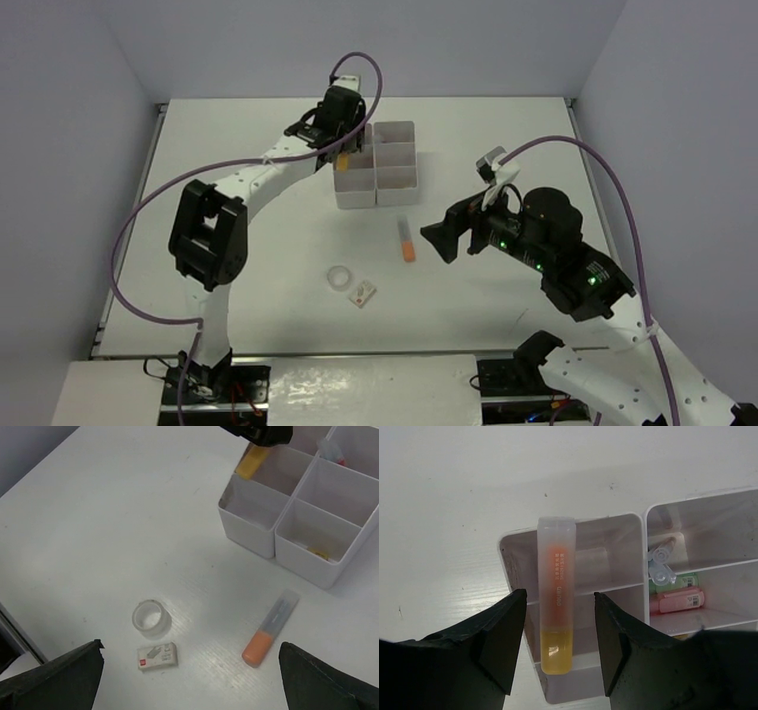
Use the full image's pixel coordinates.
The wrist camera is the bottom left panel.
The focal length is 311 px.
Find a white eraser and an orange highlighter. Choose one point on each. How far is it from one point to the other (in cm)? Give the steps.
White eraser: at (158, 656), depth ≈ 43.2 cm
Orange highlighter: at (268, 631), depth ≈ 41.8 cm
Offset across the image ≈ 15.5 cm
Depth offset = 43.2 − 41.8 = 1.4 cm
Straight-line distance = √(offset across the image² + depth offset²) = √(15.5² + 1.4²) = 15.6 cm
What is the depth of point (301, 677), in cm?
11.6
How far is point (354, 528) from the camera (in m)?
0.363
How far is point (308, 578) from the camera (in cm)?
43.6
